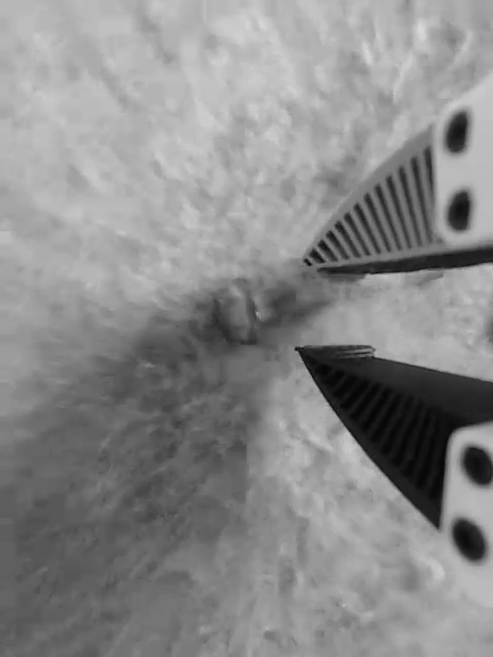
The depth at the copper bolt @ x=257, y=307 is 13 cm.
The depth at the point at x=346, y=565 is 14 cm.
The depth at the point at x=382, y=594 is 14 cm.
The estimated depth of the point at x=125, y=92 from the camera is 15 cm.
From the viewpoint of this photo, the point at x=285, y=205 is 15 cm away.
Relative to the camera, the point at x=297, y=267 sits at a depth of 15 cm.
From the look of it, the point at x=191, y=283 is 15 cm from the camera.
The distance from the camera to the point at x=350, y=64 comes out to 16 cm.
